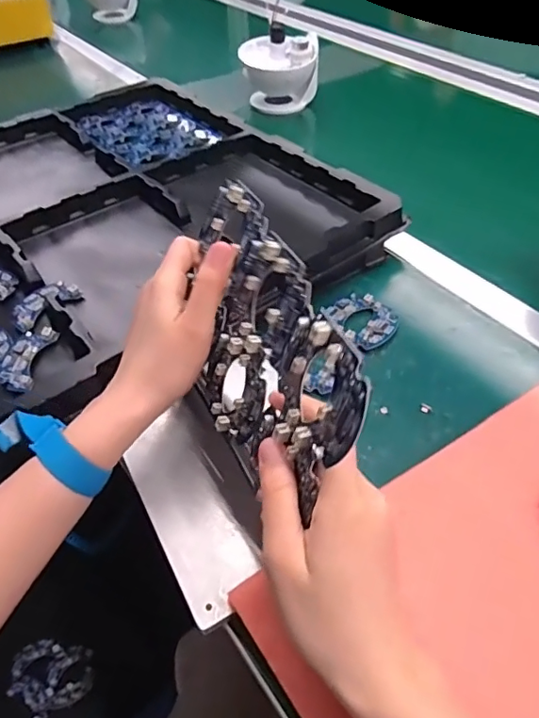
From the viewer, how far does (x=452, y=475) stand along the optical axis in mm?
367

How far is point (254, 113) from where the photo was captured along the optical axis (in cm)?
87.5

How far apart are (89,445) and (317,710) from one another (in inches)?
7.75

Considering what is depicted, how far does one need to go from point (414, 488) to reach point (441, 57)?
36.62 inches

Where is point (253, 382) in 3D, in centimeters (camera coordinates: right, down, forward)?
(-1.0, 1.4, 31.0)

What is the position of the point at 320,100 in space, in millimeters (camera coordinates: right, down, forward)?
(99, -499, 1014)

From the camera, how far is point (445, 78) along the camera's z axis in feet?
3.17

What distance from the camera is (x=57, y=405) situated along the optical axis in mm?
382

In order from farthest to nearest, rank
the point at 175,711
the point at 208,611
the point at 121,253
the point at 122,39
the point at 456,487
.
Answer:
the point at 122,39 → the point at 121,253 → the point at 175,711 → the point at 456,487 → the point at 208,611

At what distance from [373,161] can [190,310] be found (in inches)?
34.41

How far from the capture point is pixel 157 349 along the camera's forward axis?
331 mm

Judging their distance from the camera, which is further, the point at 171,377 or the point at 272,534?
the point at 171,377

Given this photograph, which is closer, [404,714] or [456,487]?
[404,714]

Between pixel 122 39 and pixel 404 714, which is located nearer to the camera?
pixel 404 714

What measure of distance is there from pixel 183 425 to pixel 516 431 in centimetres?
25.3

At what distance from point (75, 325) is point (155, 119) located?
0.45 m

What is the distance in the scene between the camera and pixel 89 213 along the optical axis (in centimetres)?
58.2

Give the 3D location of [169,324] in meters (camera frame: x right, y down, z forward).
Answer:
(-0.063, -0.022, 0.330)

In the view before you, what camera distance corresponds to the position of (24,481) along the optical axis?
30.6 cm

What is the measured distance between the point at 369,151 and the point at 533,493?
34.42 inches

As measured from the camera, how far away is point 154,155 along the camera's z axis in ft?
2.19

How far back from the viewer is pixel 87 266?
23.32 inches

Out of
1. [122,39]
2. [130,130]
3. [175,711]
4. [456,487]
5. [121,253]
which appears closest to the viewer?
[456,487]
